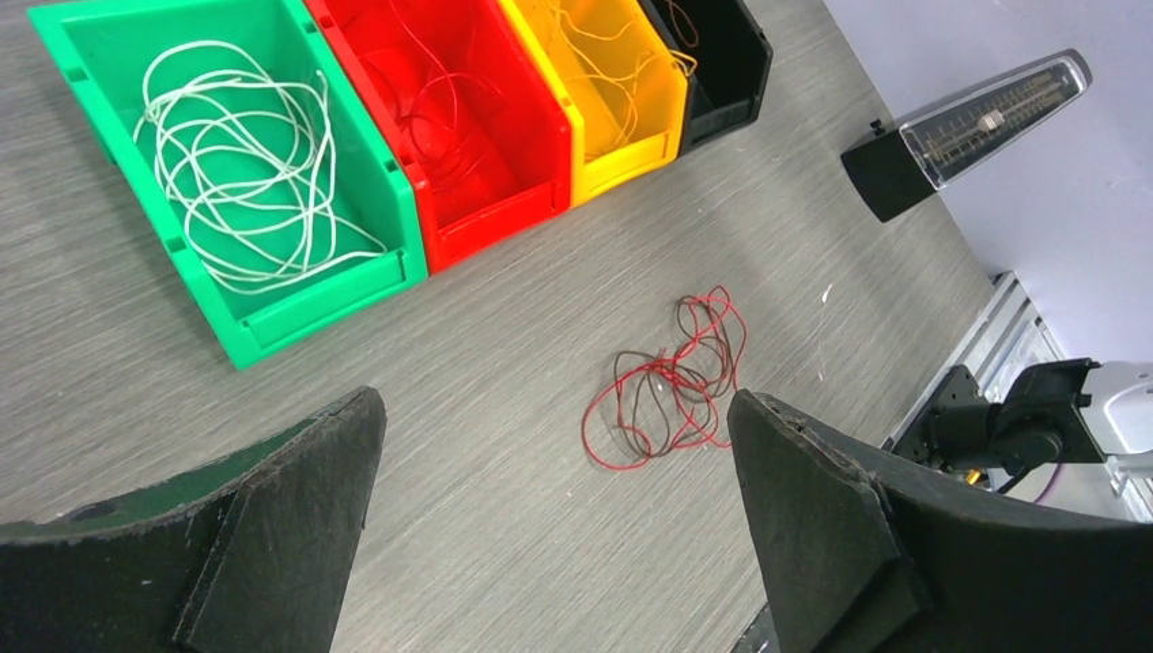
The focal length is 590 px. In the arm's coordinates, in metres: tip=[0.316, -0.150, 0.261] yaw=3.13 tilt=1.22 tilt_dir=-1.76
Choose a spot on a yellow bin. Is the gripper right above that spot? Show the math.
Yellow bin: pixel (611, 68)
Going straight down, the gripper lands at: (395, 468)
Offset right in the picture ≈ 0.139 m
Offset up in the picture ≈ 0.327 m
Picture right, in the arm's axes = (cos(yaw), sin(yaw)) = (cos(3.13), sin(3.13)) = (-1.000, 0.012)
Picture up, in the arm's axes = (-sin(yaw), cos(yaw)) = (-0.012, -1.000)
Move = offset right * picture right + offset up * picture up = 0.139 * (-1.000, 0.012) + 0.327 * (-0.012, -1.000) = (-0.143, -0.325) m
New position = tip + move = (0.316, -0.150) + (-0.143, -0.325) = (0.173, -0.475) m
Length of the move = sqrt((-0.143)^2 + (-0.325)^2) = 0.355 m
Lined up (within 0.02 m)? 0.355 >= 0.02, so no
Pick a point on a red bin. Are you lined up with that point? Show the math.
Red bin: pixel (462, 105)
Going straight down, the gripper lands at: (395, 468)
Offset right in the picture ≈ 0.024 m
Offset up in the picture ≈ 0.268 m
Picture right, in the arm's axes = (cos(yaw), sin(yaw)) = (cos(3.13), sin(3.13)) = (-1.000, 0.012)
Picture up, in the arm's axes = (-sin(yaw), cos(yaw)) = (-0.012, -1.000)
Move = offset right * picture right + offset up * picture up = 0.024 * (-1.000, 0.012) + 0.268 * (-0.012, -1.000) = (-0.027, -0.268) m
New position = tip + move = (0.316, -0.150) + (-0.027, -0.268) = (0.289, -0.418) m
Length of the move = sqrt((-0.027)^2 + (-0.268)^2) = 0.269 m
Lined up (within 0.02 m)? 0.269 >= 0.02, so no
